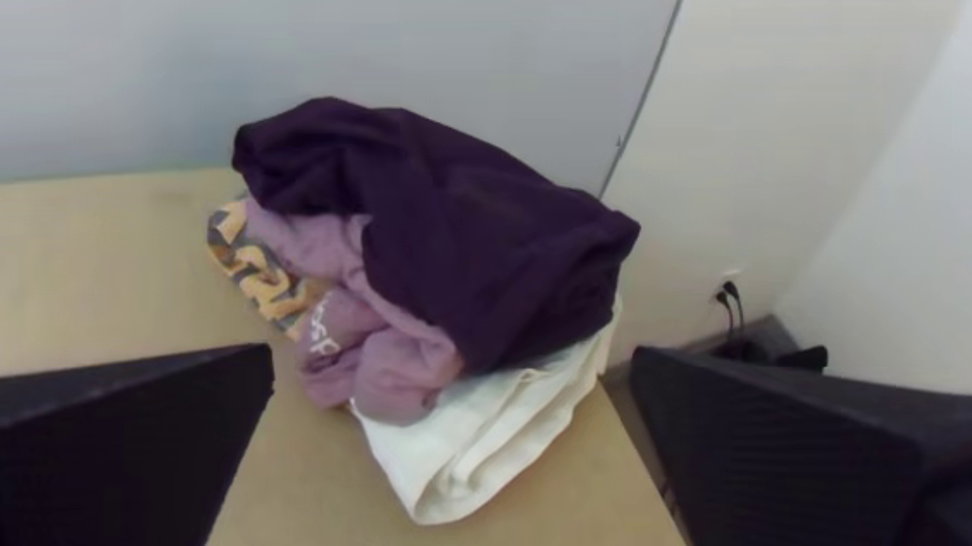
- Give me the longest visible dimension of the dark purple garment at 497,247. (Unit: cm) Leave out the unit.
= 26.8
